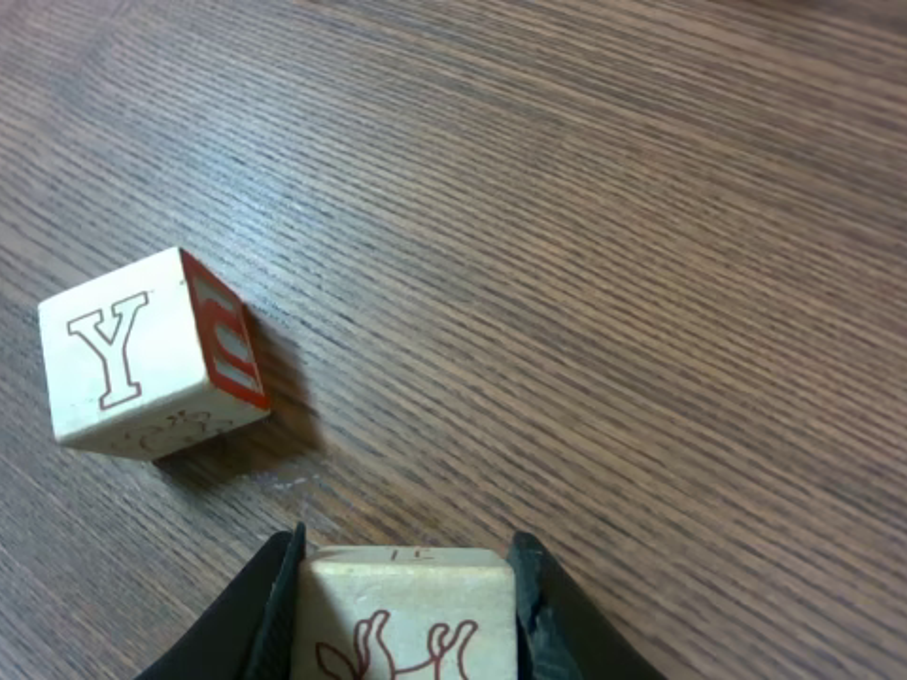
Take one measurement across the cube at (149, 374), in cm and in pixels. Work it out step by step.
Physical size ≈ 3.7 cm
Opposite edges: (111, 273), (177, 448)
Size in the image = √((177 - 111)² + (448 - 273)²) = 187 px
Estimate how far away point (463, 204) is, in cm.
14.2
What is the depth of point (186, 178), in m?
0.159
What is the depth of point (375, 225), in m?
0.145
